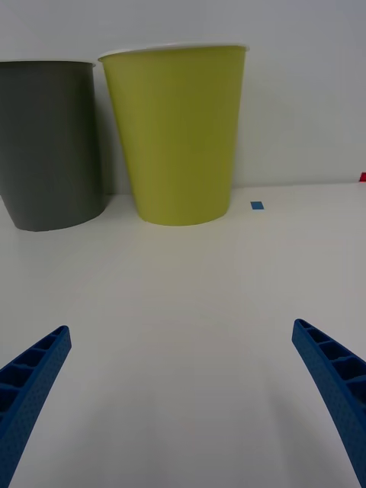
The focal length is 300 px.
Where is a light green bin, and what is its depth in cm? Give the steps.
Pixel: (177, 124)
Edges: (173, 45), (175, 225)
Size in the image = √((175 - 173)² + (225 - 45)²) = 180 px
Actual size ≈ 22.9 cm
Distance = focal length × actual size / size in the image = 300 × 22.9 / 180 = 38.2 cm
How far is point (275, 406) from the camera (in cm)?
19.1
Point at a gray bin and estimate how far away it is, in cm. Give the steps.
Pixel: (49, 160)
Edges: (41, 61), (54, 229)
Size in the image = √((54 - 41)² + (229 - 61)²) = 169 px
Actual size ≈ 23.0 cm
Distance = focal length × actual size / size in the image = 300 × 23.0 / 169 = 40.8 cm
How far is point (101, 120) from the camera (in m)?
0.547
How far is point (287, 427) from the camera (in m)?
0.178
